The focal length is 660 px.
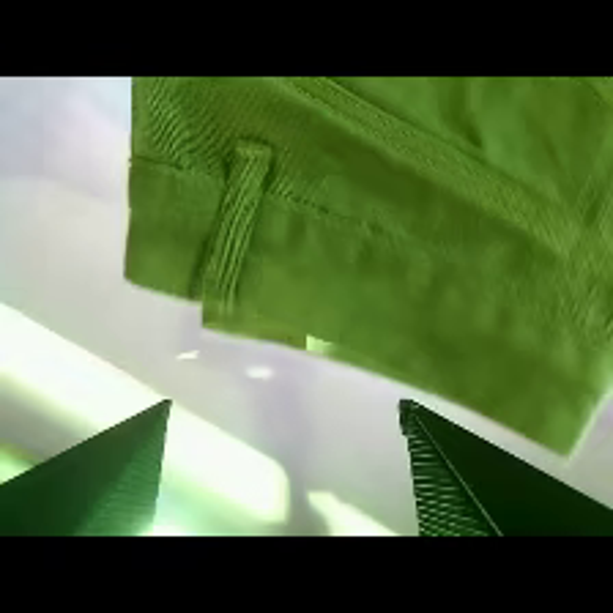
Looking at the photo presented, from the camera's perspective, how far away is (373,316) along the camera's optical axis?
0.226 meters

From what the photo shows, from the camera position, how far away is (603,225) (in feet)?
0.697

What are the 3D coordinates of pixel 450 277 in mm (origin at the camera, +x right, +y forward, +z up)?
(54, 218, 13)

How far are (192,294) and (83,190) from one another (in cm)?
6.5

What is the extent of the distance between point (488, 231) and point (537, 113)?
4.2 cm

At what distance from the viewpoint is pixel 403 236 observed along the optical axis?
22.1 centimetres

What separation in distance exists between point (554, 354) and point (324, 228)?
0.286 feet

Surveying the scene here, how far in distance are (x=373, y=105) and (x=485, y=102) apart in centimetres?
3.7

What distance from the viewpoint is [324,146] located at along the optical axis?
8.88 inches

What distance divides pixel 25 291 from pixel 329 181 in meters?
0.132

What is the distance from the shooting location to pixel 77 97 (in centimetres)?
25.4

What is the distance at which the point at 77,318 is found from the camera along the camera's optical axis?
268 millimetres

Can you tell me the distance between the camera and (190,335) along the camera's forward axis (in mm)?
268

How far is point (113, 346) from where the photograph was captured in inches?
10.62

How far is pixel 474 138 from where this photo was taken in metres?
0.220

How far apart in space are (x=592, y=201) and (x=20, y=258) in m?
0.213

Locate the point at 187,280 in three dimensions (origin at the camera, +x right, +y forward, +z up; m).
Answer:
(-0.035, 0.237, 0.013)

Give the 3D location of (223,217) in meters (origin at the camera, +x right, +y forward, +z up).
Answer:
(-0.022, 0.229, 0.035)
